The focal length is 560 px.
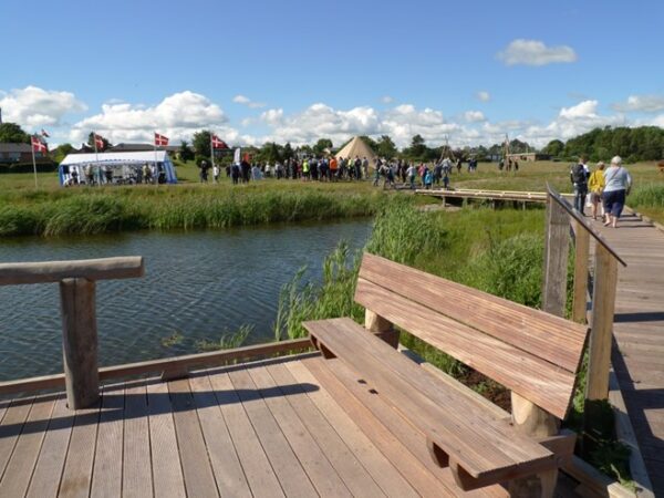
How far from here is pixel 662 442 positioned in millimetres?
3553

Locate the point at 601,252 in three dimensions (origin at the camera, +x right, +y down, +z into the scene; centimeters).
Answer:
(177, 3, 369)

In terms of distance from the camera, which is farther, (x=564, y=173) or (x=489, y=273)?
(x=564, y=173)

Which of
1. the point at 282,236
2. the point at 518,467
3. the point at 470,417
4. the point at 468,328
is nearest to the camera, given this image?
the point at 518,467

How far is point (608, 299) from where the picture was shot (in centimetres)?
353

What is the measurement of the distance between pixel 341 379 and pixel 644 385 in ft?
7.74

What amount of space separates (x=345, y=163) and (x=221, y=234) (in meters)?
15.8

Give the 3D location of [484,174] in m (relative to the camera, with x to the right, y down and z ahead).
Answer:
(11.98, -5.88, 44.28)

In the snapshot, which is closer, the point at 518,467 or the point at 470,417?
the point at 518,467

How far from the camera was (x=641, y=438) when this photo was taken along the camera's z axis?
11.9 ft

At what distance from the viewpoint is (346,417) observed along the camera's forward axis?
365cm

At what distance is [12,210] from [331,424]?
66.8ft

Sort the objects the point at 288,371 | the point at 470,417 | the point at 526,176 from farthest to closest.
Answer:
1. the point at 526,176
2. the point at 288,371
3. the point at 470,417

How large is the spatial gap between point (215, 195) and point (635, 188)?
1697 centimetres

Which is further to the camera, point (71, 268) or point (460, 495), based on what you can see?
point (71, 268)

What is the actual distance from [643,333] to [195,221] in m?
18.5

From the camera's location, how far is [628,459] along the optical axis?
10.2 feet

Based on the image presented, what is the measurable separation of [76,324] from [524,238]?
848cm

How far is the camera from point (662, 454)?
135 inches

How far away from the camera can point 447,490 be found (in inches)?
111

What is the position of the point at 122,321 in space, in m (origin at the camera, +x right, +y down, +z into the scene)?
(-3.58, 1.24, 9.60)

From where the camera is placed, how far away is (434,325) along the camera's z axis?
359cm

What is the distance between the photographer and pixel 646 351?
4.98 meters
